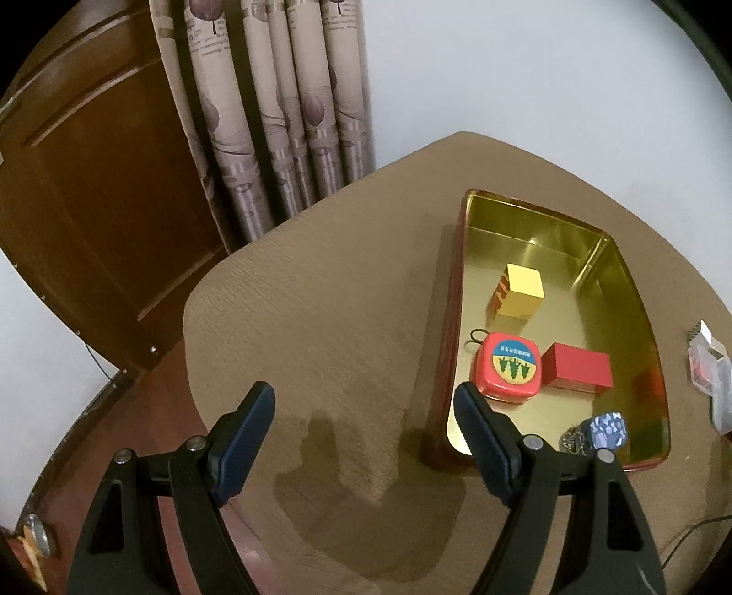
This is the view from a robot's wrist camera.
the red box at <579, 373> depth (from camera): 6.3 in
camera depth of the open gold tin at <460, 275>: 6.9 in
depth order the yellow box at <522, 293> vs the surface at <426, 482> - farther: The yellow box at <522, 293>
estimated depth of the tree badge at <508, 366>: 6.5 in
